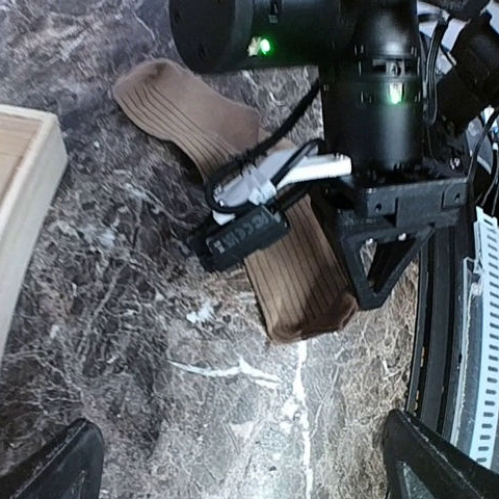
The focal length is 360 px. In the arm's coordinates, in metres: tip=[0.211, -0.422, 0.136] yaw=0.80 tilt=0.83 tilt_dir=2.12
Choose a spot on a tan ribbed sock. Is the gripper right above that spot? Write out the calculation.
Tan ribbed sock: pixel (296, 276)
Where the gripper would land: (190, 410)
Offset right in the picture ~ 0.074 m
Offset up in the picture ~ 0.092 m
Picture right, in the arm's axes = (cos(yaw), sin(yaw)) = (cos(0.80), sin(0.80)) = (0.697, 0.717)
Picture up, in the arm's axes = (-sin(yaw), cos(yaw)) = (-0.717, 0.697)
Move = offset right * picture right + offset up * picture up = 0.074 * (0.697, 0.717) + 0.092 * (-0.717, 0.697) = (-0.014, 0.117) m
New position = tip + move = (0.211, -0.422) + (-0.014, 0.117) = (0.197, -0.305) m
Length of the move = sqrt((-0.014)**2 + 0.117**2) = 0.118 m
Lined up (within 0.02 m)? 0.118 >= 0.02, so no
